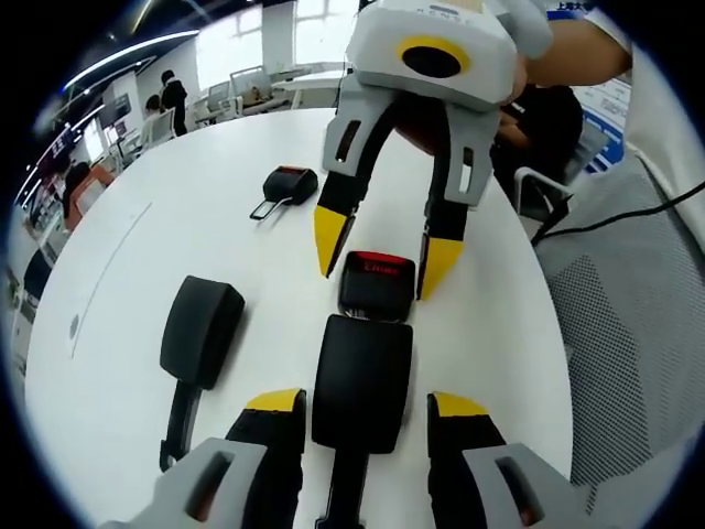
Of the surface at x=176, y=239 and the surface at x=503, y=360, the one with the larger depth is the surface at x=176, y=239.
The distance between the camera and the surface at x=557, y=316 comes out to 17.7 centimeters.
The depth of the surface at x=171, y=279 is 17.5 centimeters.
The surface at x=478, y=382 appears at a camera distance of 14.0 centimeters.
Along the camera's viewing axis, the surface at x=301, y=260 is 19.4 centimeters out.
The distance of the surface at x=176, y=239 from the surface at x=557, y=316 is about 43.0 centimeters.
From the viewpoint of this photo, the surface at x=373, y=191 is 25.7 centimeters away.
